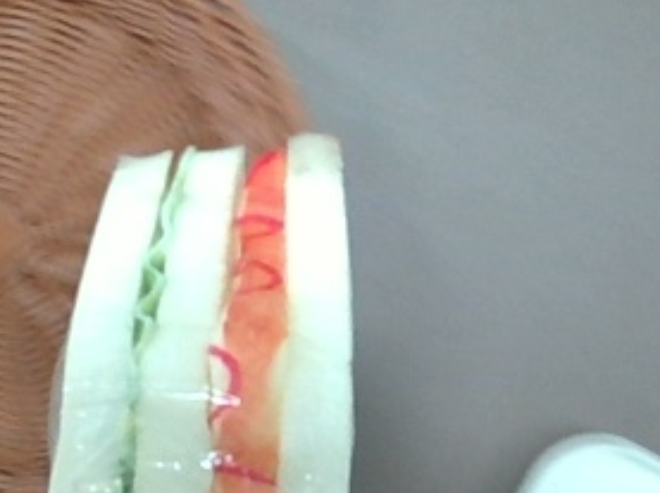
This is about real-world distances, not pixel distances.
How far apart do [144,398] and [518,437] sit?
0.31 meters

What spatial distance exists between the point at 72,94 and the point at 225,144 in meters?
0.07

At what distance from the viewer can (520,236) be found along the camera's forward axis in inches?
16.91

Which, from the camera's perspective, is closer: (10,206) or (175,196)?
(175,196)

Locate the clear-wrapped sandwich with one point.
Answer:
(210,441)

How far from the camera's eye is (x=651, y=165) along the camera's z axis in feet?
1.41

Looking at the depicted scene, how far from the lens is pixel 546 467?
42.6cm

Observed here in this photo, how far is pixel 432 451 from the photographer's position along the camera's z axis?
16.95 inches

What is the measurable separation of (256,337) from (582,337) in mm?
301

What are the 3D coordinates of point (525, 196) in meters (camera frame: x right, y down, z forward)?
(0.087, -0.021, 0.429)

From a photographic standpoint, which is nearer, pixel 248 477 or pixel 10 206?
pixel 248 477

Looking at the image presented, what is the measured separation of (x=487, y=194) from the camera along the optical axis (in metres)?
0.43

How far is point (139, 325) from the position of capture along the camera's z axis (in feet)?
0.53

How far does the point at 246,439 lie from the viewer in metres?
0.14

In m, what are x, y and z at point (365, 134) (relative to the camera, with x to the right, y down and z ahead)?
(0.015, -0.049, 0.428)

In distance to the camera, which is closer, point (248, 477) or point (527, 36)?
point (248, 477)

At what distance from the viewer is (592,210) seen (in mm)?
430

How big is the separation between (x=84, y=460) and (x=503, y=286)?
310 millimetres
